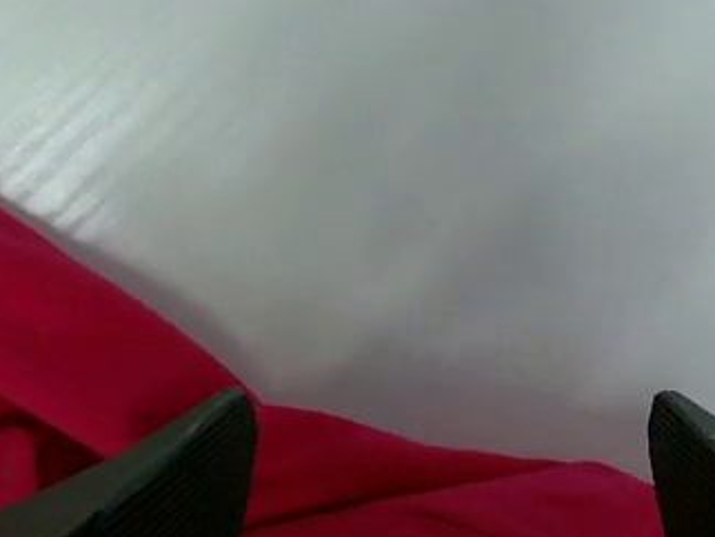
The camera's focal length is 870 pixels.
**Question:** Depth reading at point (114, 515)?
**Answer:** 9.3 cm

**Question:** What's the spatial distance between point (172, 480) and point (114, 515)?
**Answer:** 1.6 cm

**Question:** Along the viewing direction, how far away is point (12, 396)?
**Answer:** 17.2 cm

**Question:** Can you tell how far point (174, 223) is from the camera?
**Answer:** 17.7 cm

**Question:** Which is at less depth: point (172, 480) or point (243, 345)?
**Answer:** point (172, 480)

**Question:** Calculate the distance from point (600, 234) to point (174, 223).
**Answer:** 9.0 cm

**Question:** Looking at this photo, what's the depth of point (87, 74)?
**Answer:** 17.1 cm

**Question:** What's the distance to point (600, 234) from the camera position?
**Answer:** 18.8 cm

